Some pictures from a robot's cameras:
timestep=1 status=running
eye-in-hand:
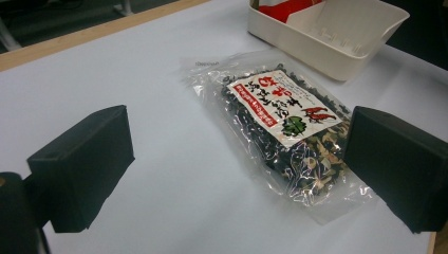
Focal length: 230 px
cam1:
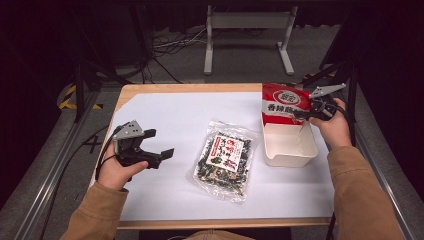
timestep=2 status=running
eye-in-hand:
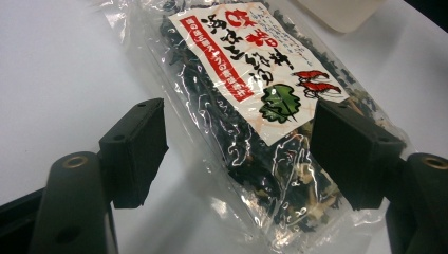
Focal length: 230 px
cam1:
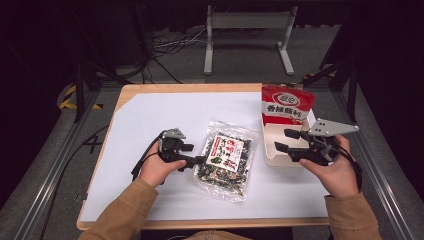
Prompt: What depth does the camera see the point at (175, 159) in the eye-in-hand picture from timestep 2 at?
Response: 14.1 cm

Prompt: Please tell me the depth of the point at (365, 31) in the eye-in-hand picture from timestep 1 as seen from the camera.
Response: 41.4 cm

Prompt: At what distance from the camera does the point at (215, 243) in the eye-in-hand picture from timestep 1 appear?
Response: 19.9 cm

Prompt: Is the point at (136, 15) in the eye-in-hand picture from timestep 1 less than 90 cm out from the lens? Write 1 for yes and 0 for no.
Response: 1

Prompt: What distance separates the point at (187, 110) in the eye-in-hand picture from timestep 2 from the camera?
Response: 14.1 cm

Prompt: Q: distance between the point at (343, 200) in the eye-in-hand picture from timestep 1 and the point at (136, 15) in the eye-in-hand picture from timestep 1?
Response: 48.0 cm

